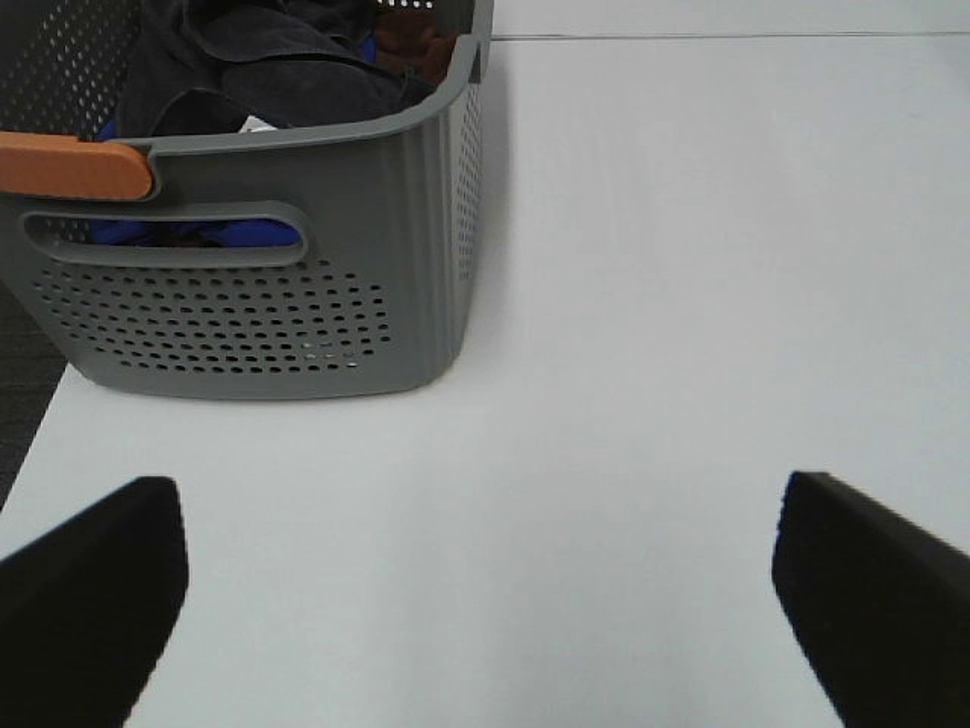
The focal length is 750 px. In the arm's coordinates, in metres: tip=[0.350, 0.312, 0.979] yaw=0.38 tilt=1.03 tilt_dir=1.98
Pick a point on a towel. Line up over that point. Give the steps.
Towel: pixel (258, 61)
Where the gripper would land: below the image
Gap right in the image: about -0.148 m
Gap up in the image: about 0.387 m
Image right, in the arm's axes = (cos(yaw), sin(yaw)) = (cos(0.38), sin(0.38)) = (0.929, 0.371)
Image up, in the arm's axes = (-sin(yaw), cos(yaw)) = (-0.371, 0.929)
Move = gap right * image right + gap up * image up = -0.148 * (0.929, 0.371) + 0.387 * (-0.371, 0.929) = (-0.281, 0.305) m
Target = tip + move = (0.350, 0.312) + (-0.281, 0.305) = (0.069, 0.617) m
Distance to move = sqrt((-0.281)^2 + 0.305^2) = 0.415 m
Already lined up (within 0.02 m)? 0.415 >= 0.02, so no
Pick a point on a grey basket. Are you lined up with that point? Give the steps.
Grey basket: pixel (379, 243)
Where the gripper would land: below the image
Gap right in the image: about -0.049 m
Gap up in the image: about 0.188 m
Image right, in the arm's axes = (cos(yaw), sin(yaw)) = (cos(0.38), sin(0.38)) = (0.929, 0.371)
Image up, in the arm's axes = (-sin(yaw), cos(yaw)) = (-0.371, 0.929)
Move = gap right * image right + gap up * image up = -0.049 * (0.929, 0.371) + 0.188 * (-0.371, 0.929) = (-0.115, 0.156) m
Target = tip + move = (0.350, 0.312) + (-0.115, 0.156) = (0.235, 0.468) m
Distance to move = sqrt((-0.115)^2 + 0.156^2) = 0.194 m
Lined up (within 0.02 m)? 0.194 >= 0.02, so no
